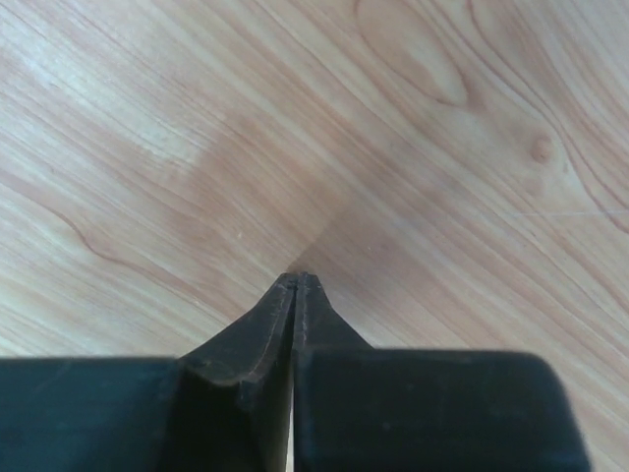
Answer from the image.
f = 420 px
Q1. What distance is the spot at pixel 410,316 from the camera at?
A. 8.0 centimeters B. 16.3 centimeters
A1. B.

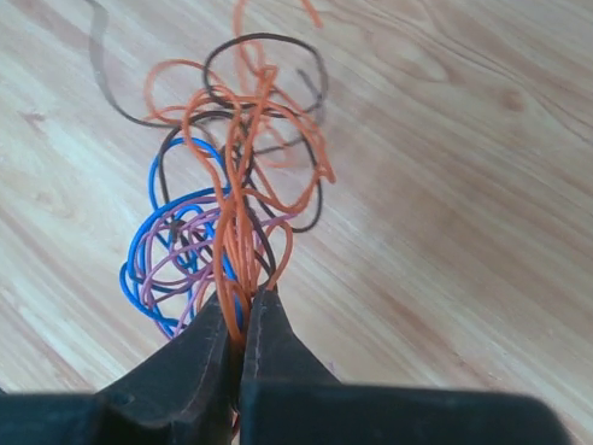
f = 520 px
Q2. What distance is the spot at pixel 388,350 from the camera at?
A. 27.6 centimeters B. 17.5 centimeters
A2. A.

